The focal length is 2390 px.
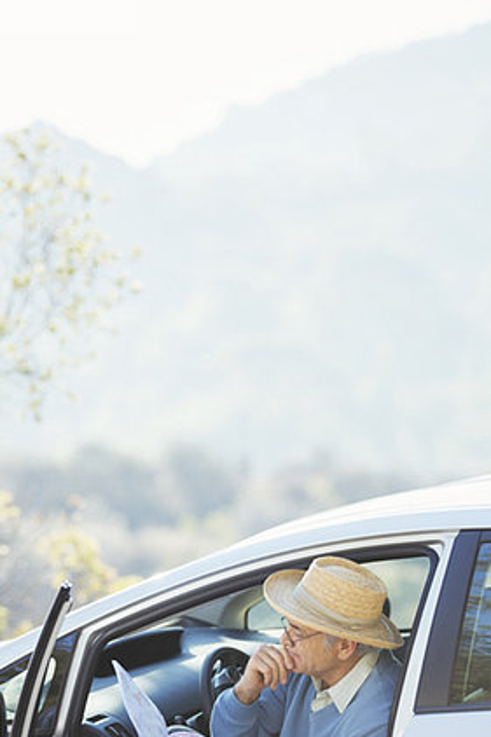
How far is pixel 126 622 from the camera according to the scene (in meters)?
5.58

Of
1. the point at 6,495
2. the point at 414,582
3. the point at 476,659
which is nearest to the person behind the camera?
the point at 476,659

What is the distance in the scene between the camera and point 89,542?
19.2 m

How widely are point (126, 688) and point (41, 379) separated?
13.4m

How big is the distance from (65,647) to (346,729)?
69 centimetres

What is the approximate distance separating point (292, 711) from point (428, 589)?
0.86 m

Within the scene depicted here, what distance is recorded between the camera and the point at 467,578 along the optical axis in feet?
17.2

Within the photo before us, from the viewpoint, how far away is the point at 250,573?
5.55m

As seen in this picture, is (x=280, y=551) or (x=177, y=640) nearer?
(x=280, y=551)

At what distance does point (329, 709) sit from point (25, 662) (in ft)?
2.46

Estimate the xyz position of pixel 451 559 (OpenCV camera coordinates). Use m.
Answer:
(0.46, 0.42, 5.29)

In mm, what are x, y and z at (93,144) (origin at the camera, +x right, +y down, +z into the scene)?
(-1421, -2098, 22371)

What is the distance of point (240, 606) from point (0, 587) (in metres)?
12.1

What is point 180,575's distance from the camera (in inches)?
222

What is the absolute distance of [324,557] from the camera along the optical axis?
18.7 feet

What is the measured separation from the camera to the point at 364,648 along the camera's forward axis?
5.88m

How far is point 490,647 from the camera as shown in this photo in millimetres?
5203

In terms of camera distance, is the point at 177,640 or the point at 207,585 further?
the point at 177,640

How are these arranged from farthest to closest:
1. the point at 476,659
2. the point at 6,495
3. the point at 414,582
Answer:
the point at 6,495
the point at 414,582
the point at 476,659

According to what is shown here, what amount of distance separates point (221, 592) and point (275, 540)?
0.19 metres

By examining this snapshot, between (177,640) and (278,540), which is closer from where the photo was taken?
(278,540)

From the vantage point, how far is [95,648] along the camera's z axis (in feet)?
18.4

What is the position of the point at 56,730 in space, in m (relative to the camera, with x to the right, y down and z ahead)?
(-0.44, 0.85, 5.59)
